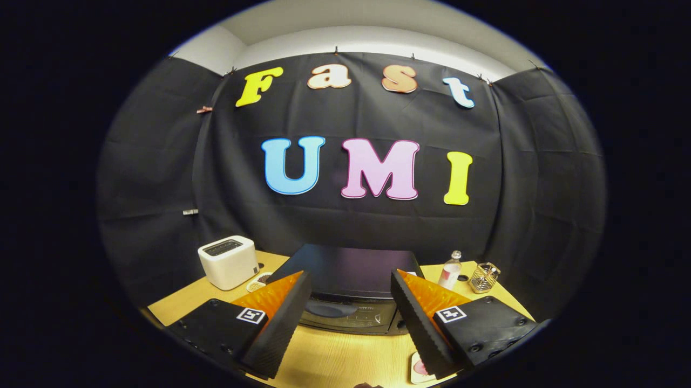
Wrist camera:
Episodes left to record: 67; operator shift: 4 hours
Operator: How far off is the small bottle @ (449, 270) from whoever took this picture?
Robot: 44.1 centimetres
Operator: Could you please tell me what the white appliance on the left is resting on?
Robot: The wooden table
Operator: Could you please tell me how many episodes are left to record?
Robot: 67 episodes
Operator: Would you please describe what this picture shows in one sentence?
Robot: A fisheye view shows a two-fingered gripper over a wooden table with a white toaster, a black oven-like appliance, a bottle and a wire holder, in front of a black curtain with colorful letters spelling "Fast UMI".
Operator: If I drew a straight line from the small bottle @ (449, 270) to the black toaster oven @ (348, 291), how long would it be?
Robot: 34.6 centimetres
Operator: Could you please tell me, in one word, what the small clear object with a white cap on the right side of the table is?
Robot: Bottle
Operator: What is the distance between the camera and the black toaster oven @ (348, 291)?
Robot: 29.2 centimetres
